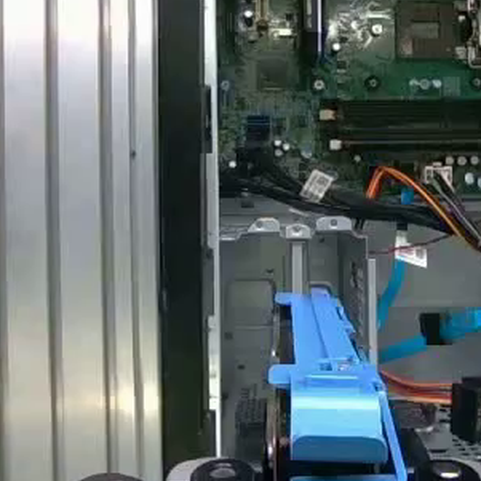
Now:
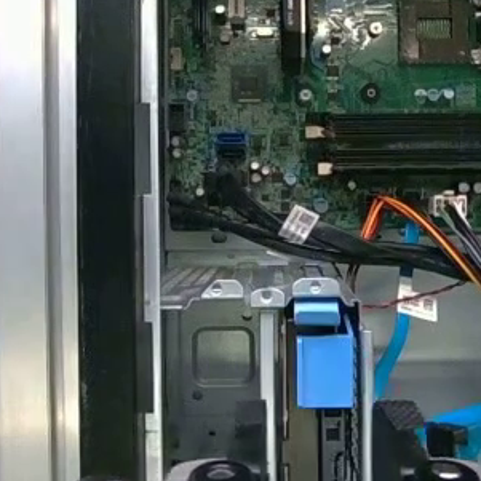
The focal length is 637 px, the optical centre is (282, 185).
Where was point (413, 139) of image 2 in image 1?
[407, 121]
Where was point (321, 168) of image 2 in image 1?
[333, 144]
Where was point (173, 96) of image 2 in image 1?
hidden
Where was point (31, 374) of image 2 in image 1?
[89, 319]
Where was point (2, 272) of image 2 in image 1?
[64, 233]
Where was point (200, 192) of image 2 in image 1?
[233, 164]
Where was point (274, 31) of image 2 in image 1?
[292, 31]
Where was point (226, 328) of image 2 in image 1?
[253, 279]
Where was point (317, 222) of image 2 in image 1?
[331, 185]
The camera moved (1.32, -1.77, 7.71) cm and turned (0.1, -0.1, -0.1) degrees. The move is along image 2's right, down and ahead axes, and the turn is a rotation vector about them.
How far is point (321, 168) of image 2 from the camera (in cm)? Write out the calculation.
Same point in image 1: (333, 144)
Lens distortion: small
Corrected for the turn = (333, 144) rotated by (-0.1, 0.1, 0.1) degrees = (334, 145)
Shift in y = 145 − 168 = -23 px
Pixels from centre = 145 − 185 = -40 px
Depth = (focal length × move down − pixels from centre × move ahead) ÷ shift = (637 × (-1.77) − (-40) × 7.71) ÷ (-23) = (-1127.49 − (-308.4)) ÷ (-23) = -819.09 ÷ (-23) = 35.6 cm
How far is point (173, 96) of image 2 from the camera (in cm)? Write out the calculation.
Same point in image 1: hidden, so can't triangulate
Depth ≈ 36.9 cm
